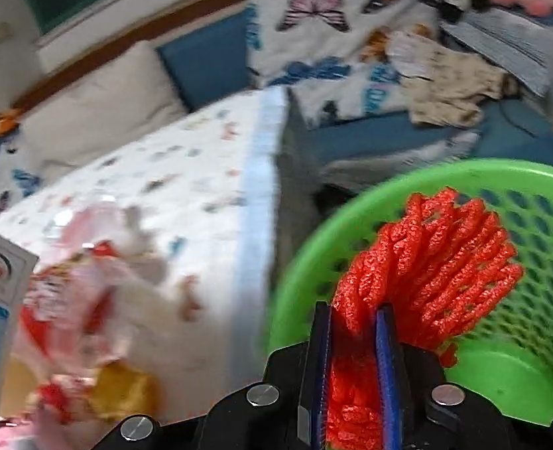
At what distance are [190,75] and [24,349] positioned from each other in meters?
1.19

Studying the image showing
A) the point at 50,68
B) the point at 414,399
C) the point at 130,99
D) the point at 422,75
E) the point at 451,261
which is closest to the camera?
the point at 414,399

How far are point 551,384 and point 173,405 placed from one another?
0.36 m

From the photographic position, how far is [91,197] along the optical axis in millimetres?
567

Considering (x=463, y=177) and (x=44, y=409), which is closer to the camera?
(x=44, y=409)

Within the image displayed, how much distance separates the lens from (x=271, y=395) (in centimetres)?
8.1

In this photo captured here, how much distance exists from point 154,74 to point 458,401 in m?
1.35

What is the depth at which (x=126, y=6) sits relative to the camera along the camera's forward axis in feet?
5.79

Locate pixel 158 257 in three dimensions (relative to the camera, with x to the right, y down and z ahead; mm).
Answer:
(-114, 31, 382)

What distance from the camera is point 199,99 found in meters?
1.33

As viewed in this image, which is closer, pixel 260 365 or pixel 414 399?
pixel 414 399

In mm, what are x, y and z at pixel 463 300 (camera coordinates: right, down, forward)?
(56, 24, 114)

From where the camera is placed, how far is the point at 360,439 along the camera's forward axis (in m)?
0.12

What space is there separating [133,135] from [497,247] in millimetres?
1276

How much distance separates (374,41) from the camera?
42.25 inches

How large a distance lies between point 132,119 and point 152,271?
100.1 cm

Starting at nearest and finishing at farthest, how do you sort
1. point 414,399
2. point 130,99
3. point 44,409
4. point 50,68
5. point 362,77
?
point 414,399
point 44,409
point 362,77
point 130,99
point 50,68

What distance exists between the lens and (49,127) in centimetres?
123.7

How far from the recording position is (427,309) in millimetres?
116

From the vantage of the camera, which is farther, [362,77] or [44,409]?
[362,77]

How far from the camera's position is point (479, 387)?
37.7cm

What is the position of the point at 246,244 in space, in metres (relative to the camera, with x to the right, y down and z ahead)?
(-0.025, 0.016, 0.342)

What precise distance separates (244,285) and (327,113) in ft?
2.87
